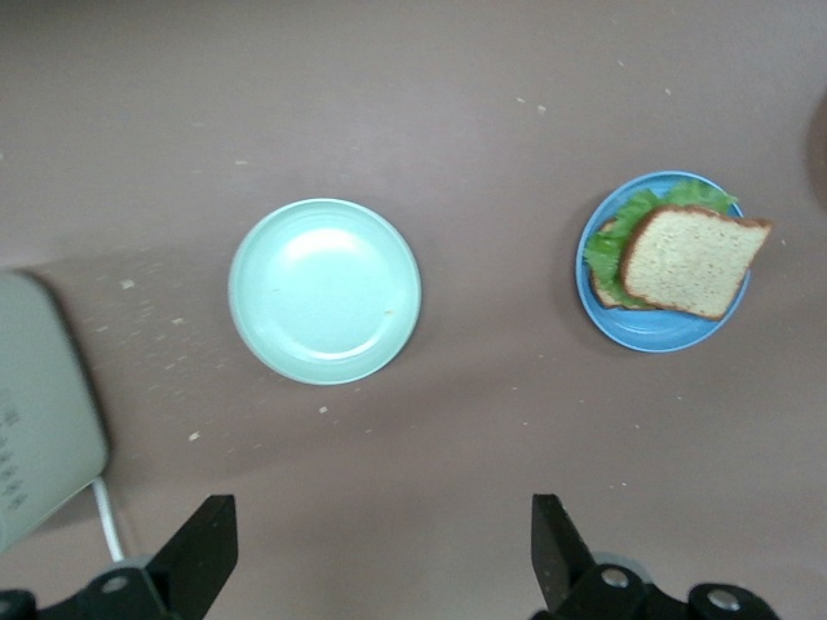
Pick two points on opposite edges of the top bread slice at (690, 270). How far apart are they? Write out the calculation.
True span ≈ 11.0 cm
Edge pixels: (681, 311), (704, 209)
Apparent span = √((704 - 681)² + (311 - 209)²) = 105 px
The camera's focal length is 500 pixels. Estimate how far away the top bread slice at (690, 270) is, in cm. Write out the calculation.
Depth = focal length × true span / apparent span = 500 × 11.0 / 105 = 52.4 cm
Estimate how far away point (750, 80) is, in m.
0.536
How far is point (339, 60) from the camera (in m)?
0.509
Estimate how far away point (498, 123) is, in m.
0.529
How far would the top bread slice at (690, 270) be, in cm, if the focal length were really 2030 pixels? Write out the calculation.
Depth = focal length × true span / apparent span = 2030 × 11.0 / 105 = 212.7 cm
